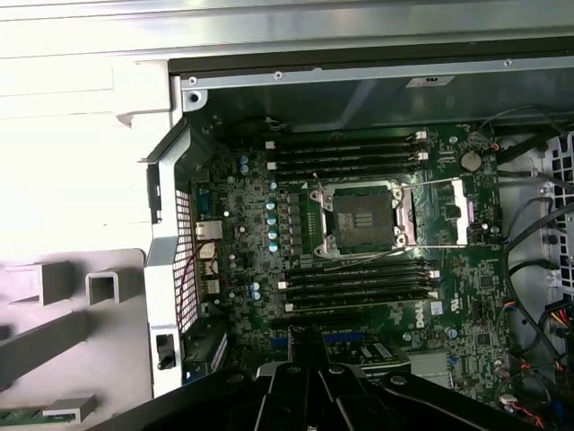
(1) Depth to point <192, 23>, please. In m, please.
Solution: 0.372 m.
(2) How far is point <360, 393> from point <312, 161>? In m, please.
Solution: 0.278 m.
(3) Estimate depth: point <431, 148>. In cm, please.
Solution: 35.9 cm.
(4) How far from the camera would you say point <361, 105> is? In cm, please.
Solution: 28.3 cm.
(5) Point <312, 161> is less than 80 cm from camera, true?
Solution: Yep.
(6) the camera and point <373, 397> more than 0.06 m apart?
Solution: Yep.
